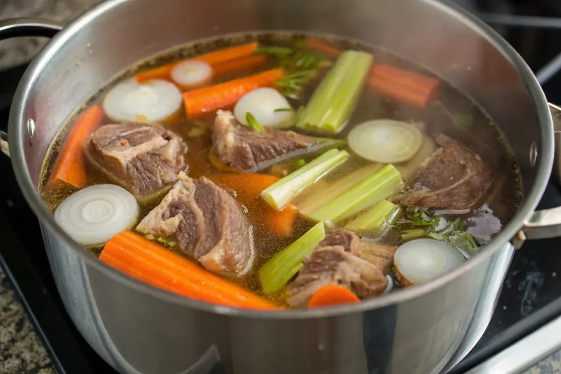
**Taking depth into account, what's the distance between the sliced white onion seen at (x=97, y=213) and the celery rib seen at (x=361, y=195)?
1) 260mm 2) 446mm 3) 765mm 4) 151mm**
4)

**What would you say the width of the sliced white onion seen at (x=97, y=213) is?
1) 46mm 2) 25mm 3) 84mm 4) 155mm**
1)

